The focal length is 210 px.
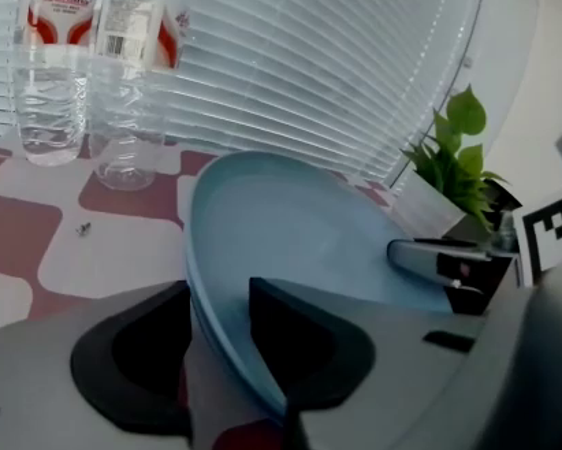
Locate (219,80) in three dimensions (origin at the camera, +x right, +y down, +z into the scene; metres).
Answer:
(-0.077, -0.204, 0.236)

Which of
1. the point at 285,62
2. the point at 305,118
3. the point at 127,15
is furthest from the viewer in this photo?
the point at 305,118

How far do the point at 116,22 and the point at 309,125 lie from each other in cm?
35.0

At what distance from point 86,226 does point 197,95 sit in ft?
0.768

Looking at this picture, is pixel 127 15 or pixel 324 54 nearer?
pixel 127 15

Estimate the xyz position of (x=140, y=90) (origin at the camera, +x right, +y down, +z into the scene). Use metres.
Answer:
(-0.089, -0.088, 0.096)

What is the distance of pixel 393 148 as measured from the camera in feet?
1.799

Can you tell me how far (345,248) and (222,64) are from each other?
27.4 centimetres

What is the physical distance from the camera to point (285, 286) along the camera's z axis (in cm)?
9.9

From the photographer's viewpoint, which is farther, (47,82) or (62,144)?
(62,144)

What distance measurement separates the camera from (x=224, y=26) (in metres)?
0.186

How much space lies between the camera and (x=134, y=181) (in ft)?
0.468

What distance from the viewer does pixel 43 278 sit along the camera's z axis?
6.8 centimetres

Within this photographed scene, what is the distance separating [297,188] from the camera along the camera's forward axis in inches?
7.29

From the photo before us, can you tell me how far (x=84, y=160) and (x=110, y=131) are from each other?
74mm

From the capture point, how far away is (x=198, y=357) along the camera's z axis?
9.7 centimetres

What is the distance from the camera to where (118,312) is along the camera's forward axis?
0.188ft

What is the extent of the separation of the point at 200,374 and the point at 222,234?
0.081 m

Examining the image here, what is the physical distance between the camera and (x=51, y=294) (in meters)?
0.067

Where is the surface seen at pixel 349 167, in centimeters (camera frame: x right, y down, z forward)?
(17.4, -13.7, 51.3)

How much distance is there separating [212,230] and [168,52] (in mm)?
123

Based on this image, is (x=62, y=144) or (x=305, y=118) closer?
(x=62, y=144)

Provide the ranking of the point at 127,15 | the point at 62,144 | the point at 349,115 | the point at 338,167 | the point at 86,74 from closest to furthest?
the point at 127,15 < the point at 86,74 < the point at 62,144 < the point at 349,115 < the point at 338,167
